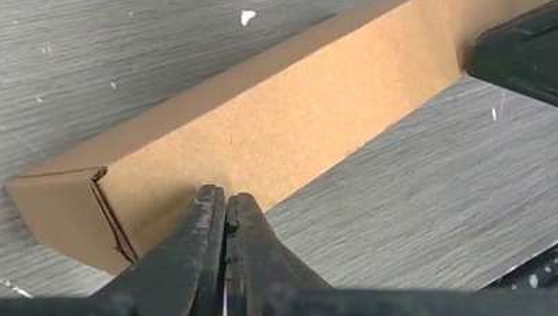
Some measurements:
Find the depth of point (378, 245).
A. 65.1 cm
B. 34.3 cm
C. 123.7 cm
B

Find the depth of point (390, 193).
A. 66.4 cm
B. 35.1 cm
B

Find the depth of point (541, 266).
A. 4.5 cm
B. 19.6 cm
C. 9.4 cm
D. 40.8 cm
D

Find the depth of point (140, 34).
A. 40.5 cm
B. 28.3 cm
B

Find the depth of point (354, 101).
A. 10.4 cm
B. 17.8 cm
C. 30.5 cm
B

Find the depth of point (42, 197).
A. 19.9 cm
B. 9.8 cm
A

